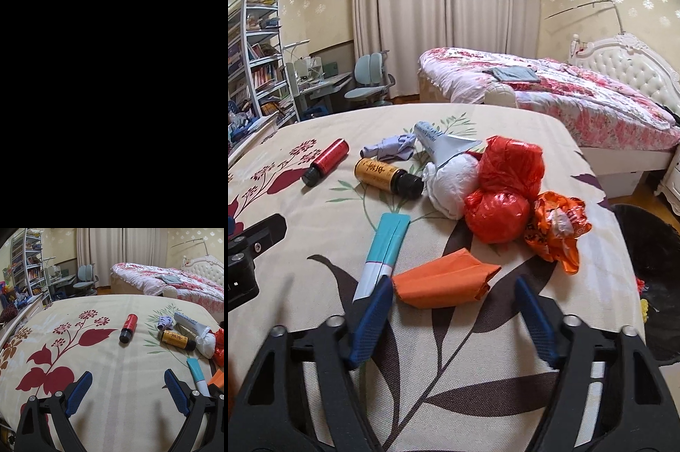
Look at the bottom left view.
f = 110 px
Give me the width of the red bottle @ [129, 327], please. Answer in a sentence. The red bottle @ [129, 327] measures 0.023 meters across.
